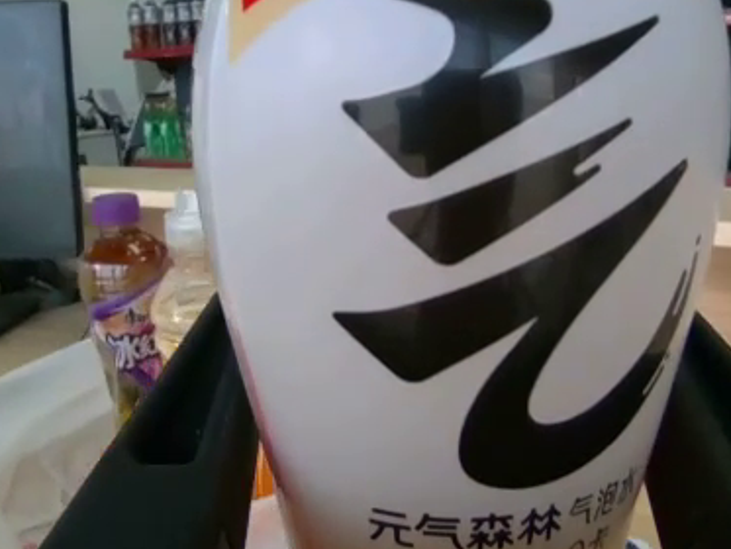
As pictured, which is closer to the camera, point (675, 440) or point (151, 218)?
point (675, 440)

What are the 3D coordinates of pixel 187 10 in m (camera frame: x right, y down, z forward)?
(-0.577, -0.858, 2.148)

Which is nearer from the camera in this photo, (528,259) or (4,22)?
(528,259)

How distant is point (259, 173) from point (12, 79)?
0.79 m

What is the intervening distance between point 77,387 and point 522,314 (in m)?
0.53

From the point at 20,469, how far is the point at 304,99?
0.54 m

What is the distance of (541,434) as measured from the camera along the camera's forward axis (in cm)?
7.3

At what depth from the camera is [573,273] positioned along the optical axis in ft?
0.21

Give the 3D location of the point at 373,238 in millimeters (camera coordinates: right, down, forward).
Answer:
(1, -4, 64)

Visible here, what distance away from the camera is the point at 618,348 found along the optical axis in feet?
0.23

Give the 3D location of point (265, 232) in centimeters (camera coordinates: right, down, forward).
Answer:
(-1.0, -0.4, 6.9)

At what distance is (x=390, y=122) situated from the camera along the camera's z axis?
59 millimetres

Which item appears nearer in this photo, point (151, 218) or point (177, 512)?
point (177, 512)

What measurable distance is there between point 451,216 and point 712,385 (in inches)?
2.15

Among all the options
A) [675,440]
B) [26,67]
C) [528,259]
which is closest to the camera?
[528,259]

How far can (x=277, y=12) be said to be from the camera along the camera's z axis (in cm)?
6.3

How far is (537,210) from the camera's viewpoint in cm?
6.2

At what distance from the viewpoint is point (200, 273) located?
14.02 inches

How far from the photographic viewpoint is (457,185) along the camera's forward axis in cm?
6.1

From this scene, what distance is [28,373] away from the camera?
482 millimetres

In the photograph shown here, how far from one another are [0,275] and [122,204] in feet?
1.99

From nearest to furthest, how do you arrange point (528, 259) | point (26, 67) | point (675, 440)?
1. point (528, 259)
2. point (675, 440)
3. point (26, 67)

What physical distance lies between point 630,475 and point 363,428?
3.8 centimetres
